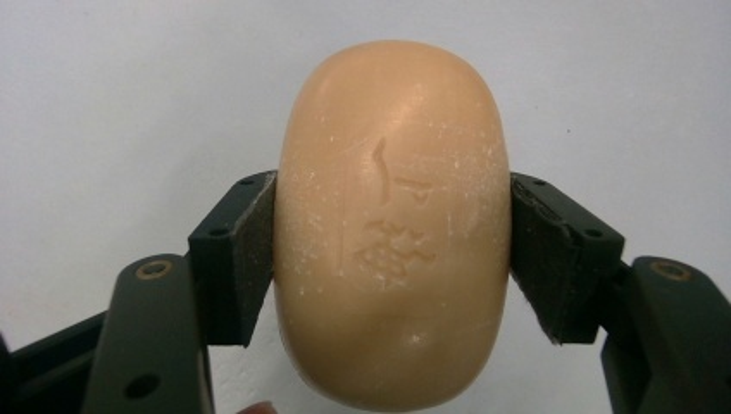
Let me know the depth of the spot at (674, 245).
about 178 millimeters
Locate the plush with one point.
plush not found
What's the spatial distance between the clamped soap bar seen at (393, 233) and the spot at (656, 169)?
about 177 millimeters
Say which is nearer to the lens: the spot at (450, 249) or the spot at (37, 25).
the spot at (450, 249)
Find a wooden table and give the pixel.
can't see any wooden table
